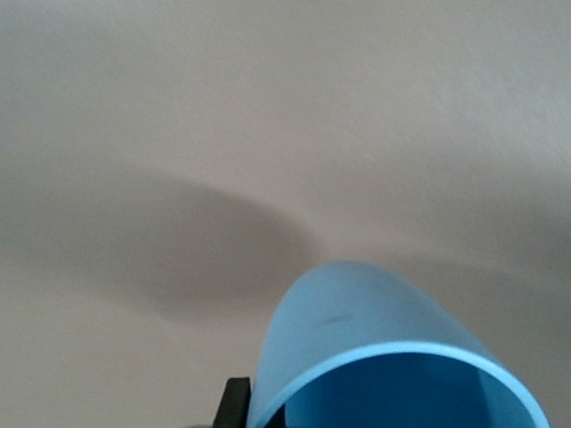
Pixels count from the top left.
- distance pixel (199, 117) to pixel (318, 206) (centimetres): 8
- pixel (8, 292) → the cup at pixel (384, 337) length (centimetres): 25
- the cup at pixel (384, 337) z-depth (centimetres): 11
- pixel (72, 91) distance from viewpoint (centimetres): 25
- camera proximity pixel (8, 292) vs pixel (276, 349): pixel (276, 349)
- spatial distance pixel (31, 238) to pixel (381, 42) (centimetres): 21
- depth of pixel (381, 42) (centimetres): 25
